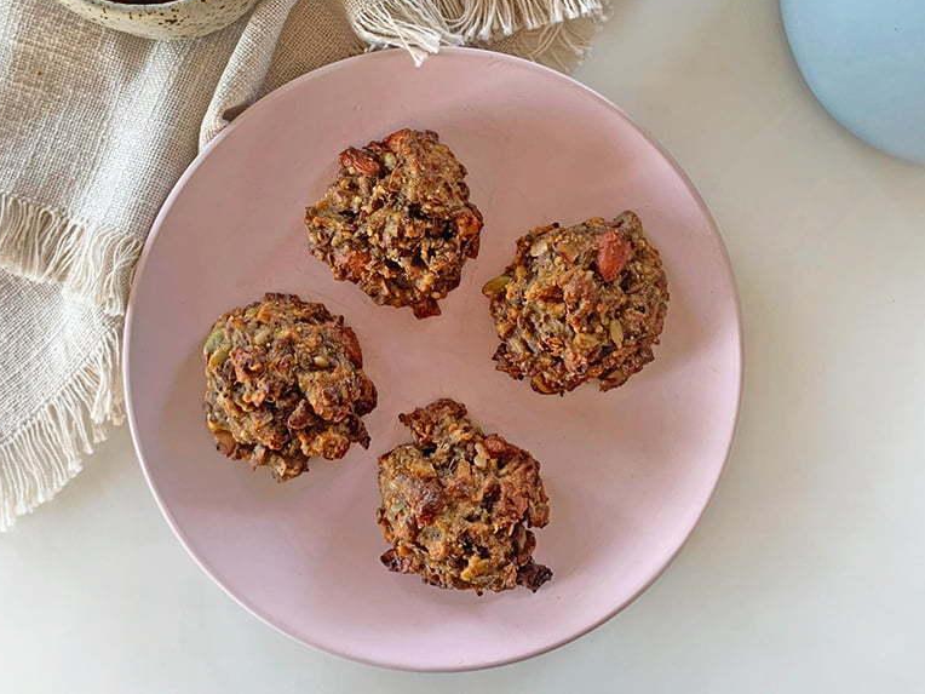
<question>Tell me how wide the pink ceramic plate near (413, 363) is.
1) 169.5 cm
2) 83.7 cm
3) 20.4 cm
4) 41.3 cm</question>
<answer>3)</answer>
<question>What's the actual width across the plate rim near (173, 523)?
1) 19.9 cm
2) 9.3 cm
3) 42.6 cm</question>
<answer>1)</answer>
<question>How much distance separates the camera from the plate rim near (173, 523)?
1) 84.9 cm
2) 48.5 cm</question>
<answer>2)</answer>
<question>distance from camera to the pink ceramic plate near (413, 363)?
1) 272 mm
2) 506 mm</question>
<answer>2)</answer>
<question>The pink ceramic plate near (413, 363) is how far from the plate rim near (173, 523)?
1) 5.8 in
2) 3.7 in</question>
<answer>2)</answer>
